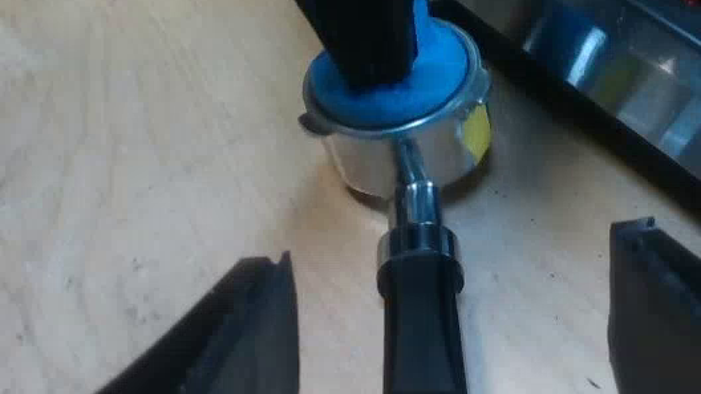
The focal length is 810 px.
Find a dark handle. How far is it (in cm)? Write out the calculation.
Location: (420, 284)
Edges: (385, 337), (459, 336)
Apparent size = sqrt((459 - 385)^2 + (337 - 336)^2) = 74 px
Real size: about 2.0 cm
Depth = focal length * real size / apparent size = 810 * 2.0 / 74 = 21.9 cm
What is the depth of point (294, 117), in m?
0.303
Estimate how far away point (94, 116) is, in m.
0.297
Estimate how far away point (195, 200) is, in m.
0.274
